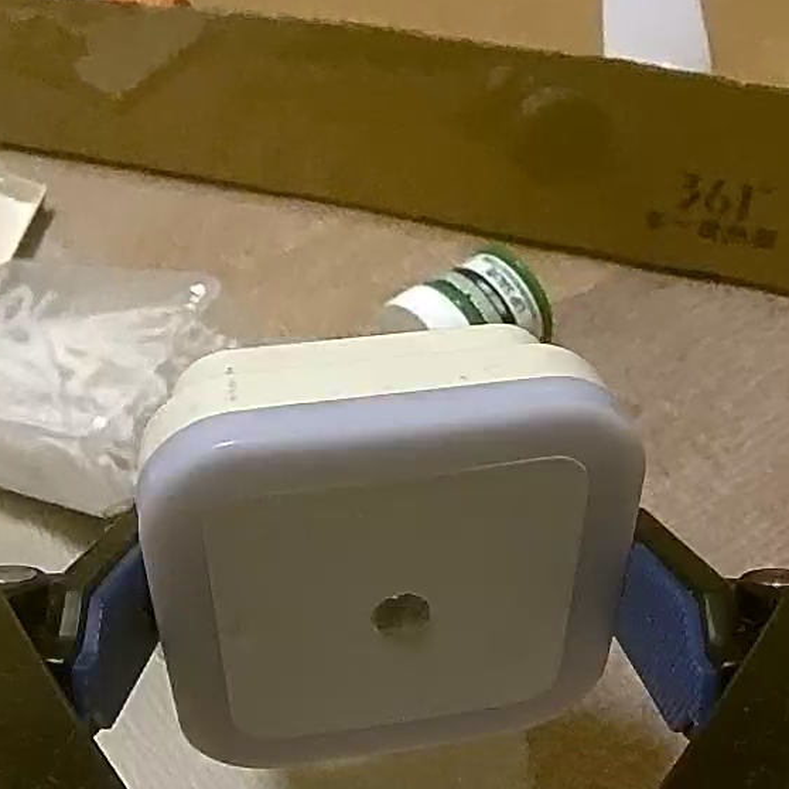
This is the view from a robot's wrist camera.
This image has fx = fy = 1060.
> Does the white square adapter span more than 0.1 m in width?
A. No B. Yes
A.
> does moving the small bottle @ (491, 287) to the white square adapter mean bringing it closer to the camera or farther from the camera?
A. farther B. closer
B.
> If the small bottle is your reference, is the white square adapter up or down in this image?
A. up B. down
B.
